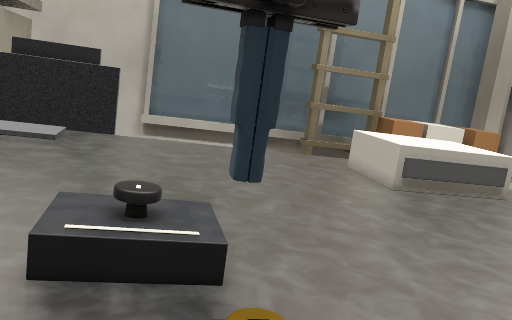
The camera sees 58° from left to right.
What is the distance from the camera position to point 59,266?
464mm

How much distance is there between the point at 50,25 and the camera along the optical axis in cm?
305.9

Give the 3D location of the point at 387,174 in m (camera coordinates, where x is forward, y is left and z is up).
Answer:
(1.206, -0.344, -0.038)

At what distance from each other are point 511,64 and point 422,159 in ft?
9.753

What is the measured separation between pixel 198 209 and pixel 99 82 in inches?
62.95

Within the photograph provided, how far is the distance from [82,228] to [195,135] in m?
2.958

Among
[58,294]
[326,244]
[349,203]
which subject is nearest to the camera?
[58,294]

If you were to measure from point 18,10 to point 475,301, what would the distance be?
3.247 m

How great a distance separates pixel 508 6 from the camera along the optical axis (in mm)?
3527

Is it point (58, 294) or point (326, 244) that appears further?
point (326, 244)

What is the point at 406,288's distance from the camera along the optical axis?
57.2 centimetres

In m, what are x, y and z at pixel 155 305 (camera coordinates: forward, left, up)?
(0.447, 0.097, -0.141)

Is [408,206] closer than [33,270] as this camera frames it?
No

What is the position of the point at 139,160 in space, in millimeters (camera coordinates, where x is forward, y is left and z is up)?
(1113, 281, -1)

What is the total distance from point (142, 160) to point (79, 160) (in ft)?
0.492

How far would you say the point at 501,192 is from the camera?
1253mm

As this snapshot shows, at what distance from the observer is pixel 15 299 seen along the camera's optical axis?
0.423 meters

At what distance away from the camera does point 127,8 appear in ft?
10.308

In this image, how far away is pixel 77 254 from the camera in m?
0.466

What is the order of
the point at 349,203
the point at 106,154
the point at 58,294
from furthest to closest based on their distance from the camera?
1. the point at 106,154
2. the point at 349,203
3. the point at 58,294

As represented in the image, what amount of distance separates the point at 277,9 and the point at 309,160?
116.5cm

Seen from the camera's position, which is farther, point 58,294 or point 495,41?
point 495,41

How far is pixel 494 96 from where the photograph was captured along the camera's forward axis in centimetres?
361.4
